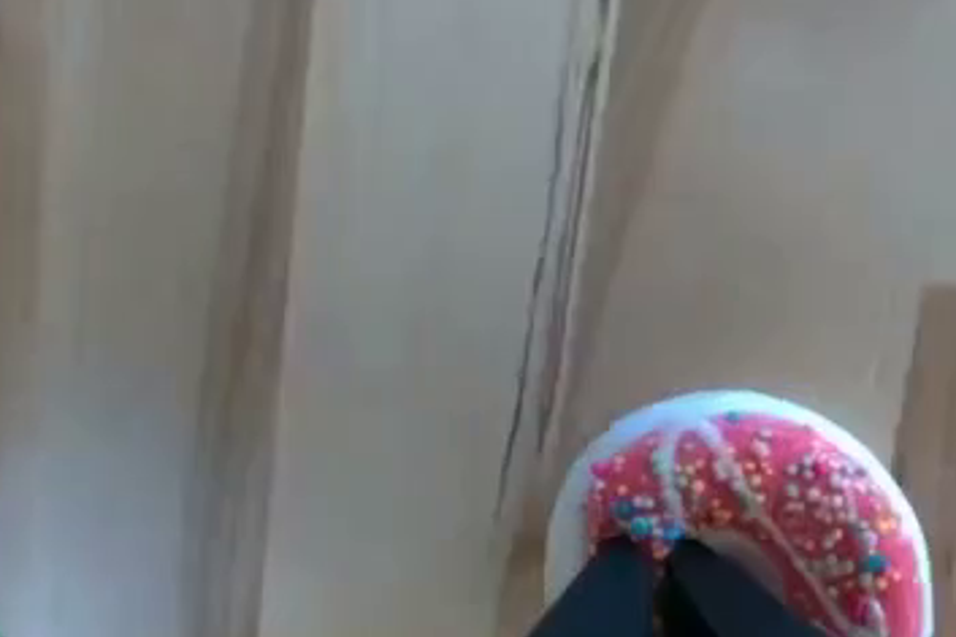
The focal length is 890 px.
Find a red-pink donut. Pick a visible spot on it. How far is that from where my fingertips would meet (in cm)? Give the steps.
Where the fingertips would meet: pixel (669, 576), depth ≈ 10.9 cm
Red-pink donut: pixel (724, 470), depth ≈ 10.0 cm
Ahead = object depth − fingertip depth = 10.0 − 10.9 = -0.9 cm
Right of the fingertips ≈ 0.5 cm
Down from the fingertips ≈ -1.3 cm
Total distance = √(ahead² + right² + down²) = √((-0.9)² + 0.5² + (-1.3)²) = 1.7 cm
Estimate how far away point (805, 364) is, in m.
0.118
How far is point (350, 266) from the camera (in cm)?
13.0
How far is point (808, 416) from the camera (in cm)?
10.4
